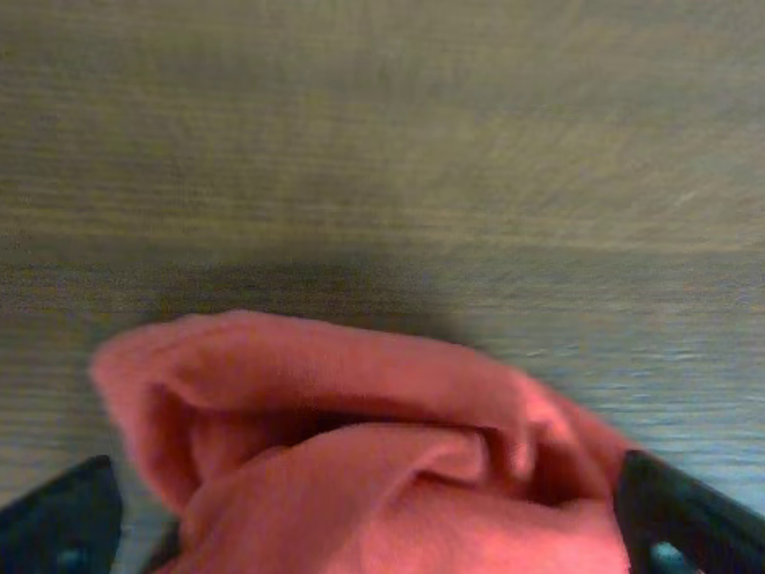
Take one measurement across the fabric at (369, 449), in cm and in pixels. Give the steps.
True size ≈ 12.8 cm
Opposite edges: (128, 449), (627, 449)
Apparent size = 627 - 128 = 499 px
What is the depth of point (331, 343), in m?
0.127
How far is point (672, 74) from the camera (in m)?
0.153
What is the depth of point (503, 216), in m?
0.149
